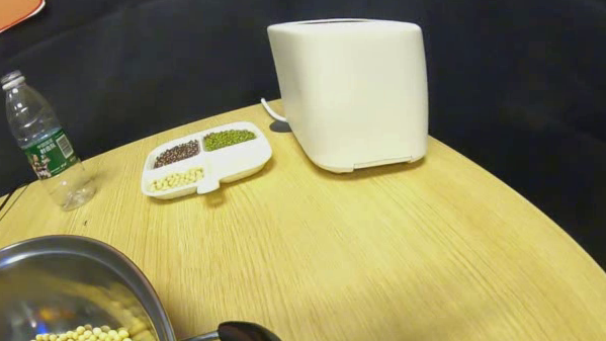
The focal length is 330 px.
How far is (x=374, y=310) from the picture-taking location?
0.166 meters

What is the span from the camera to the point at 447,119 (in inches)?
28.08

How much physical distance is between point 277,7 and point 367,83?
0.430m

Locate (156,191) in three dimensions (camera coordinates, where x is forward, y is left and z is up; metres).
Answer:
(0.304, 0.148, -0.021)

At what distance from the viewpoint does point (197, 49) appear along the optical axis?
0.548m

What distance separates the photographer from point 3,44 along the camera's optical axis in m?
0.375

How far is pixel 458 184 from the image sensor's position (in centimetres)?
27.0

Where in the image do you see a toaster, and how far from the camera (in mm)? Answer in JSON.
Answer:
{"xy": [348, 91], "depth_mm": 250}

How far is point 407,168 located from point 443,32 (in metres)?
0.534

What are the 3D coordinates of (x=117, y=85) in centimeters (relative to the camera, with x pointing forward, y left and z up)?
(52.0, 32.9, 20.0)

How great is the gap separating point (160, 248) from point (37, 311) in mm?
118

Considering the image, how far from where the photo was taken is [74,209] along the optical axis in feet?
1.087

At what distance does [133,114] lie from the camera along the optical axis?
0.554m

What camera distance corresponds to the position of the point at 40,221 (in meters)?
0.320

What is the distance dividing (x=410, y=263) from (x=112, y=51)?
597 millimetres

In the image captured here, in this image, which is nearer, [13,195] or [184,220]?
[184,220]

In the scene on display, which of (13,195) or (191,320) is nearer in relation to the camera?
(191,320)
